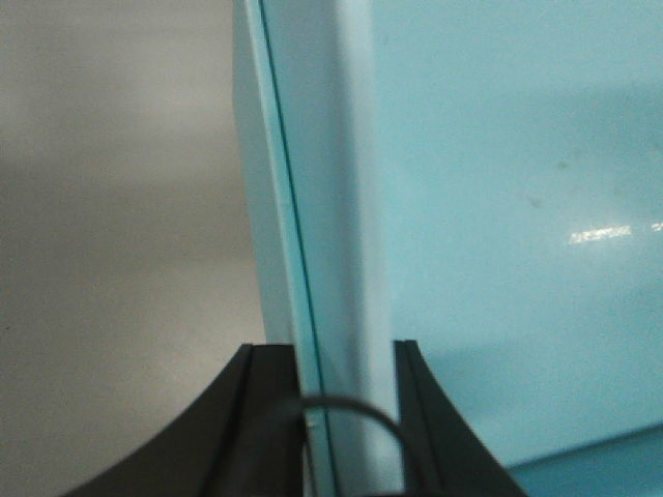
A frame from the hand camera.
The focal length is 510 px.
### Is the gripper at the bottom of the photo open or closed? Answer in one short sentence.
It looks partly open, with its black fingers on either side of the edge of a light-blue object.

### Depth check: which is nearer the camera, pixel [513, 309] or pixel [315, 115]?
Pixel [315, 115] is nearer.

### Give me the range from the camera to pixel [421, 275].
The depth is 0.158 metres.

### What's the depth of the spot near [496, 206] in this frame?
The camera is 0.167 metres from the spot near [496, 206].

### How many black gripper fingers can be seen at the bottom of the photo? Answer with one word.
Two

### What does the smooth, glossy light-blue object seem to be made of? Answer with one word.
Plastic

